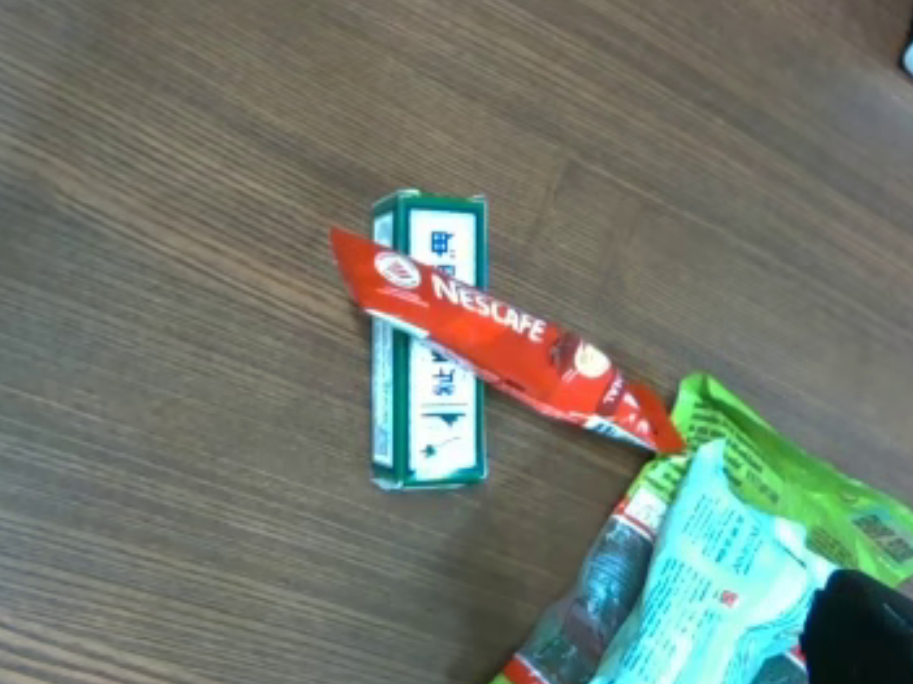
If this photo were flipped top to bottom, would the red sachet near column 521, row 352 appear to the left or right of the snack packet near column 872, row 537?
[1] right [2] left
2
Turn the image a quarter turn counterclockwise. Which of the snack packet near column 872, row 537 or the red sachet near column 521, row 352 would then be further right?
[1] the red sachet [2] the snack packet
2
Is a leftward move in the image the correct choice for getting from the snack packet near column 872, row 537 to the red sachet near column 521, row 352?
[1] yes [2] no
1
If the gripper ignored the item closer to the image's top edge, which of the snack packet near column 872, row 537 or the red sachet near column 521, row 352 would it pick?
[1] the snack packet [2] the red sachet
1
